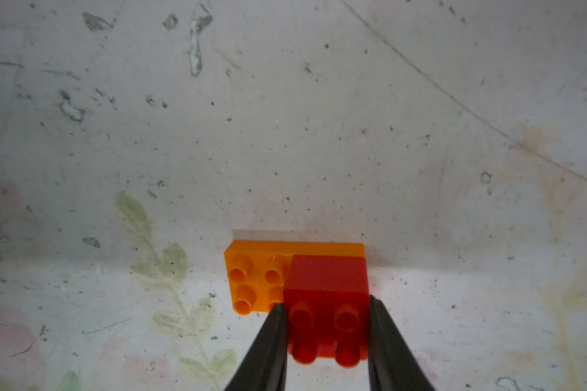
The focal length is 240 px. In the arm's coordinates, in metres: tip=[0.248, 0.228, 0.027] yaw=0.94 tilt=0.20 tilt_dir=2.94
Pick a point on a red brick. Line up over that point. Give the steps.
Red brick: pixel (325, 284)
Going straight down, the gripper lands at: (325, 315)
Gap right in the image ~ 0.000 m
Gap up in the image ~ 0.015 m
Image right, in the arm's axes = (cos(yaw), sin(yaw)) = (cos(0.94), sin(0.94)) = (0.590, 0.808)
Image up, in the arm's axes = (-sin(yaw), cos(yaw)) = (-0.808, 0.590)
Move = gap right * image right + gap up * image up = 0.000 * (0.590, 0.808) + 0.015 * (-0.808, 0.590) = (-0.012, 0.009) m
Goal = tip + move = (0.248, 0.228) + (-0.012, 0.009) = (0.236, 0.237) m
Length of the move = sqrt((-0.012)**2 + 0.009**2) = 0.015 m
Lined up before the move (within 0.02 m)? 0.015 < 0.02, so yes
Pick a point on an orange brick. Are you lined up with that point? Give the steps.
Orange brick: pixel (251, 277)
Going straight down, the gripper lands at: (325, 315)
Gap right in the image ~ -0.034 m
Gap up in the image ~ 0.005 m
Image right, in the arm's axes = (cos(yaw), sin(yaw)) = (cos(0.94), sin(0.94)) = (0.590, 0.808)
Image up, in the arm's axes = (-sin(yaw), cos(yaw)) = (-0.808, 0.590)
Move = gap right * image right + gap up * image up = -0.034 * (0.590, 0.808) + 0.005 * (-0.808, 0.590) = (-0.024, -0.025) m
Goal = tip + move = (0.248, 0.228) + (-0.024, -0.025) = (0.224, 0.203) m
Length of the move = sqrt((-0.024)**2 + (-0.025)**2) = 0.035 m
Lined up (within 0.02 m)? 0.035 >= 0.02, so no
